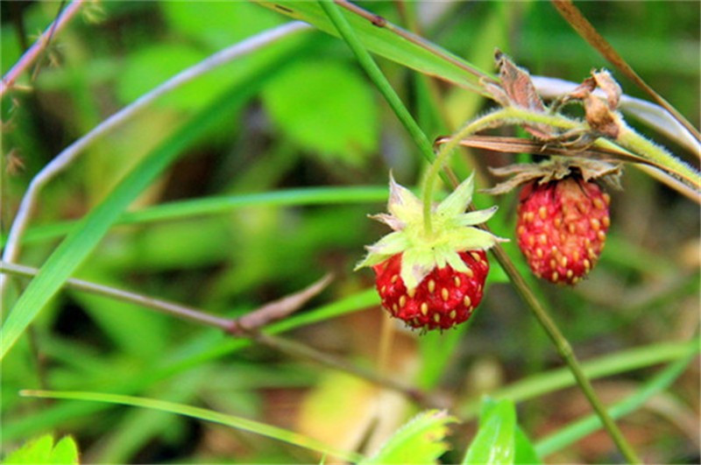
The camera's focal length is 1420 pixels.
1. Please work out how wide the broad green leaf at (325,109) is. (in m) No need to be exact.
0.02
2. Quick one: depth of the curved green stem at (476,128)? (in m) No need to be exact.
0.15
3. What is the depth value of the broad green leaf at (325,109)? (in m) No need to be exact.
0.26
4. From where this photo was taken, how far away is the star-shaped calyx at (440,236)? (in m) No need to be exact.
0.16
5. I need to know which is nearer the camera, the red strawberry at (431,258) or the curled dry leaf at (278,308).
red strawberry
